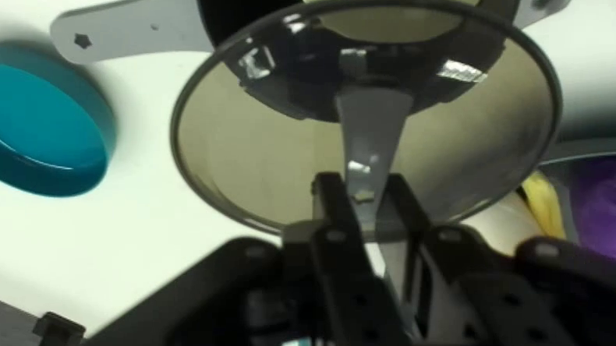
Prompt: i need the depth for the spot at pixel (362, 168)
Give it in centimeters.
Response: 14.6

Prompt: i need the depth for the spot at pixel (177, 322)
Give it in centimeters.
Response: 9.8

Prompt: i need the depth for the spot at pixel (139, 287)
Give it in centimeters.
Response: 51.6

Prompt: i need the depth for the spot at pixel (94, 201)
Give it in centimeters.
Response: 43.1

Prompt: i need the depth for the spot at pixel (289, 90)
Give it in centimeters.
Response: 14.1

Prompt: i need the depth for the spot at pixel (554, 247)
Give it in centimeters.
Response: 12.6

